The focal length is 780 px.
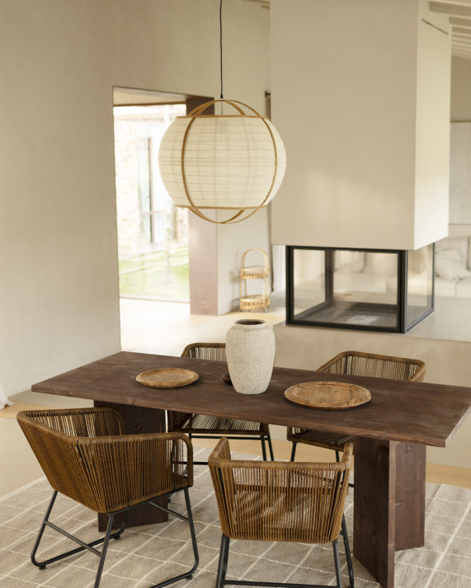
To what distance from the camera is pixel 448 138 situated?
625 centimetres

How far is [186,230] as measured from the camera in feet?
31.2

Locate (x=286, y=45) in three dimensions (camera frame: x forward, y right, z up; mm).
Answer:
(5591, 365, 1770)

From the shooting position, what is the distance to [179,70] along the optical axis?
728 cm

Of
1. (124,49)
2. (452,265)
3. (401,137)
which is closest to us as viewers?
(401,137)

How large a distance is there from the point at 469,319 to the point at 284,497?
393 cm

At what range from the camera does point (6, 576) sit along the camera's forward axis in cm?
310

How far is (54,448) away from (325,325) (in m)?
3.34

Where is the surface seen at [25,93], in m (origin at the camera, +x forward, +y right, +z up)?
(5.64, -1.51, 1.44)

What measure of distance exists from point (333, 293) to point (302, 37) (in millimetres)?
1848

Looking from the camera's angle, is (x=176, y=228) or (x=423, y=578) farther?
(x=176, y=228)

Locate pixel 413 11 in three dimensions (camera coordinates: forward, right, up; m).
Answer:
(5.17, 1.18, 1.86)

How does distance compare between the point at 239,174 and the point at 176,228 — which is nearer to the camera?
the point at 239,174

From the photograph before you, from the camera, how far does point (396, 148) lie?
17.6 feet

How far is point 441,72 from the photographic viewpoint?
593 centimetres

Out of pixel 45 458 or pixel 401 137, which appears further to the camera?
pixel 401 137

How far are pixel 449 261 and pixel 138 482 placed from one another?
5.94 m

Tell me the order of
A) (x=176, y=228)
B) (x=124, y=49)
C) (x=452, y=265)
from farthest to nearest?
(x=176, y=228)
(x=452, y=265)
(x=124, y=49)

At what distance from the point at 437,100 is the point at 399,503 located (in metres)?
3.65

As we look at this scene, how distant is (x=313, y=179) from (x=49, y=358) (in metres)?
2.44

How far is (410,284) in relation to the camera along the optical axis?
5.76 meters

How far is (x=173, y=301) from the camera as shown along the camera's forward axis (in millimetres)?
9703

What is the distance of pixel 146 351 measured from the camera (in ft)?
22.7
